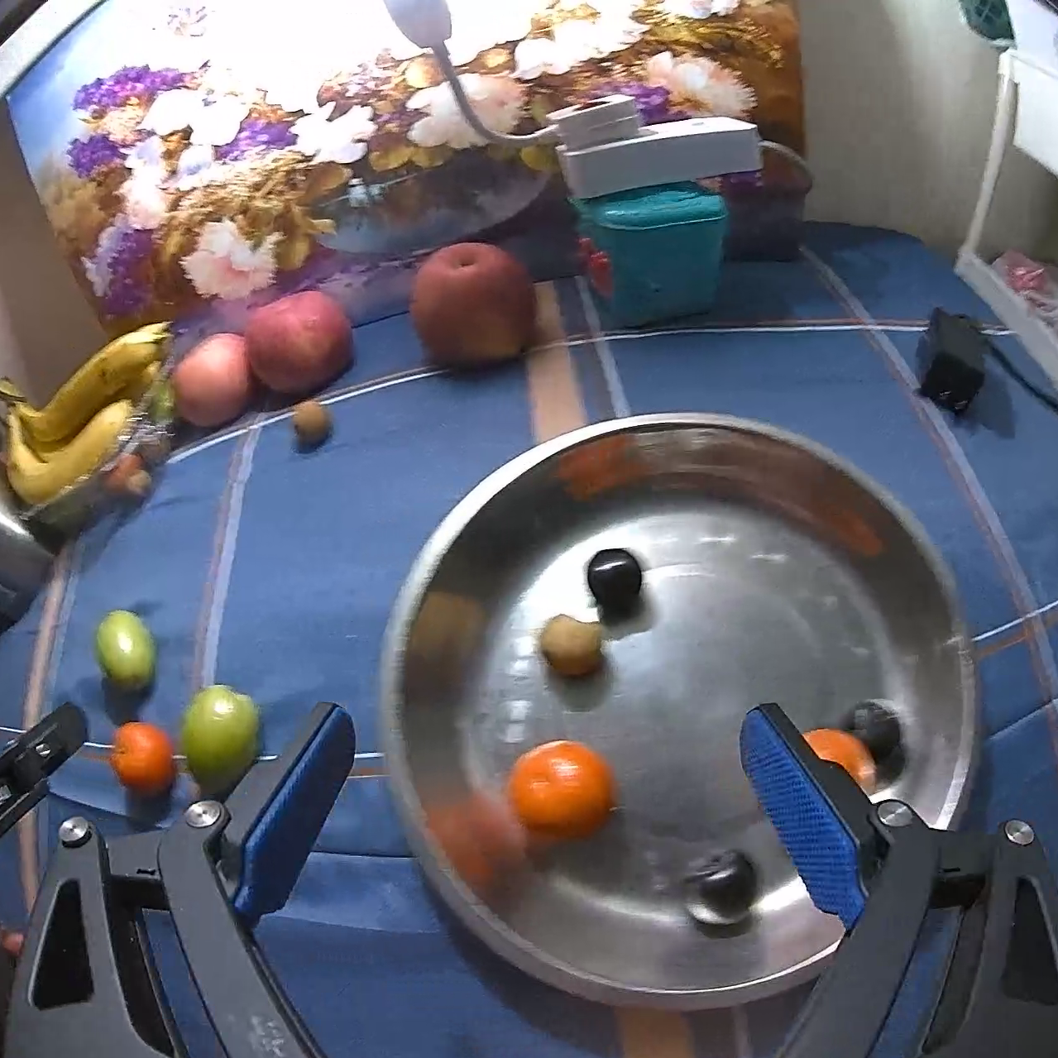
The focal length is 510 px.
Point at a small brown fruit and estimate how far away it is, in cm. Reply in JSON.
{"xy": [572, 646], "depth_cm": 18.6}
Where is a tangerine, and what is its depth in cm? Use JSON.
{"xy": [143, 755], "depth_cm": 18.1}
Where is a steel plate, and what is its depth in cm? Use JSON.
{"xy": [911, 572], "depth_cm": 17.1}
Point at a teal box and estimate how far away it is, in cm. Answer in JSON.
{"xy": [658, 249], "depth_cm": 23.9}
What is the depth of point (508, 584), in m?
0.215
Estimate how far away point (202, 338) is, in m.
0.316
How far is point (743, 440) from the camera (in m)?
0.205
